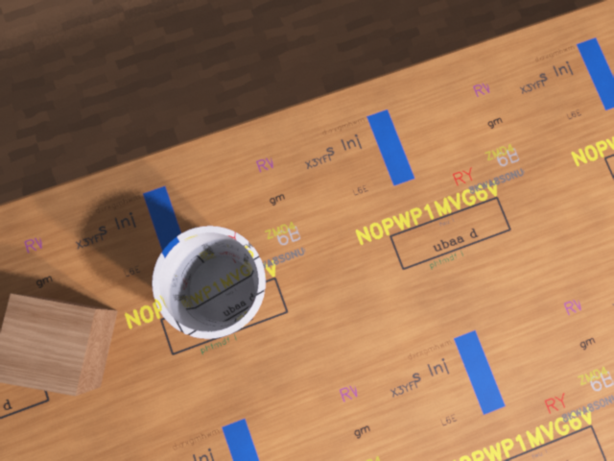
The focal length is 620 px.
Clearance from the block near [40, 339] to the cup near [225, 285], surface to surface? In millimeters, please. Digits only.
40
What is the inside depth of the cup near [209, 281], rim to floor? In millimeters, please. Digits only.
72
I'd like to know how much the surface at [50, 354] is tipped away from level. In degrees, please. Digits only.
0
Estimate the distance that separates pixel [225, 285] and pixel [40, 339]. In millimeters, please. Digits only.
111
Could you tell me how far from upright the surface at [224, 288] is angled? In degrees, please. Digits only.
90
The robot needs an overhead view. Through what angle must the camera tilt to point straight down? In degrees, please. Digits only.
9
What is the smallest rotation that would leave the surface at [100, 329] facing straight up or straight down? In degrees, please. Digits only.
90
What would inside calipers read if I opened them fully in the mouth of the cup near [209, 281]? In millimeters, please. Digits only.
52
